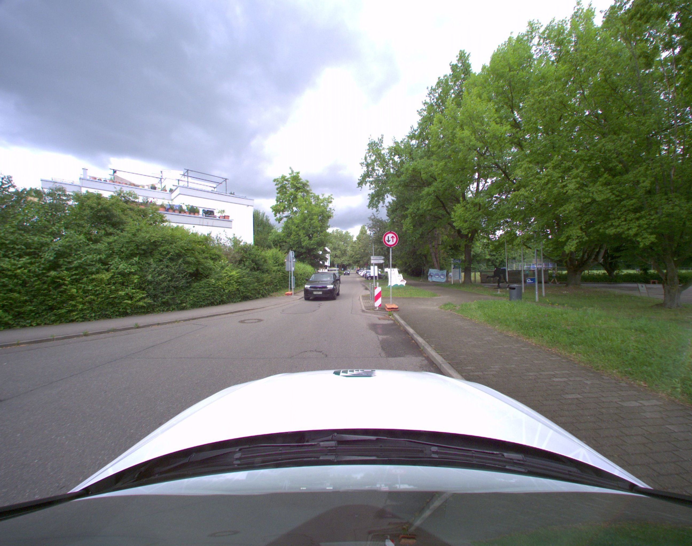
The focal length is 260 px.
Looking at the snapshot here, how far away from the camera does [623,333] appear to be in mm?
4320

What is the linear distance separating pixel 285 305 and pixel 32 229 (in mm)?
8565

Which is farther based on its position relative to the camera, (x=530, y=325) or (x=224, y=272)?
(x=224, y=272)

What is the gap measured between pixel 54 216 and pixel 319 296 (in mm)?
10473

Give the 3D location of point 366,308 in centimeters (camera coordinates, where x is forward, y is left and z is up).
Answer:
(1060, -62, -148)

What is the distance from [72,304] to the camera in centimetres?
765

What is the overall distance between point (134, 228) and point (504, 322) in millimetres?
12069

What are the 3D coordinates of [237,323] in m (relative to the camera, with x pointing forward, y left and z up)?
(8.04, 3.51, -1.59)

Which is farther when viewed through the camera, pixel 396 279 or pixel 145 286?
pixel 396 279

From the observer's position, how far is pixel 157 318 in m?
8.46

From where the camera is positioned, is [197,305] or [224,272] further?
[224,272]

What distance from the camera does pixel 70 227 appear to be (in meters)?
8.41

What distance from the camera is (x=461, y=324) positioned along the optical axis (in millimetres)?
6676

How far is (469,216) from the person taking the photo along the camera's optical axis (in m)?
16.2

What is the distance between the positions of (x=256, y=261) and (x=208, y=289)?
387cm

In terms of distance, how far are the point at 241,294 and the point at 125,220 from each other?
5630 mm

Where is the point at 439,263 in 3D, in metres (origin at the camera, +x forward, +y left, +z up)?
(38.89, -13.28, 1.12)

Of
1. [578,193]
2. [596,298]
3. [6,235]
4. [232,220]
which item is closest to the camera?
[6,235]

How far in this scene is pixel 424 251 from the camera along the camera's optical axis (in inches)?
1563

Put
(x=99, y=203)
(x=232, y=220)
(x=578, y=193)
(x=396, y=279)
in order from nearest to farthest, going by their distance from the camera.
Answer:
(x=99, y=203) < (x=578, y=193) < (x=232, y=220) < (x=396, y=279)

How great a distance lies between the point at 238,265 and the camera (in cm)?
1401

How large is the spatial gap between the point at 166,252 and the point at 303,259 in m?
23.8

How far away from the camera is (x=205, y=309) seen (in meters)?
10.5
